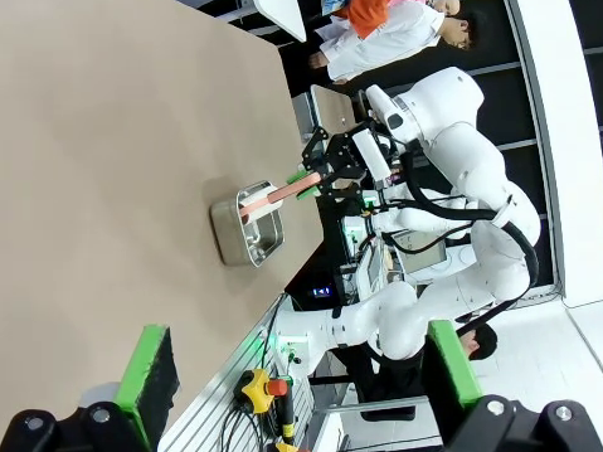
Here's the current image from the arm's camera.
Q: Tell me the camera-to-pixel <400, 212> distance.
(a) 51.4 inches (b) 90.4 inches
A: b
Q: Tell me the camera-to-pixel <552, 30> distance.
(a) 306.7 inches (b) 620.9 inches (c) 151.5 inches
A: c
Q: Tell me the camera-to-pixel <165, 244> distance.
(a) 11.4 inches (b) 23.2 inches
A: b
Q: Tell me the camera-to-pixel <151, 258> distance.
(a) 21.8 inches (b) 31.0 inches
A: a
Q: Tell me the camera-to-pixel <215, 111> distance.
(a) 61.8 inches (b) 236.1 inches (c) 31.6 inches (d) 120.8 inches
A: c
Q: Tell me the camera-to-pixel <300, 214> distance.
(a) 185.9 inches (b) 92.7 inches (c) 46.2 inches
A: c
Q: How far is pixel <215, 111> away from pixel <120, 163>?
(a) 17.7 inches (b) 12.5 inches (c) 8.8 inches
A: b
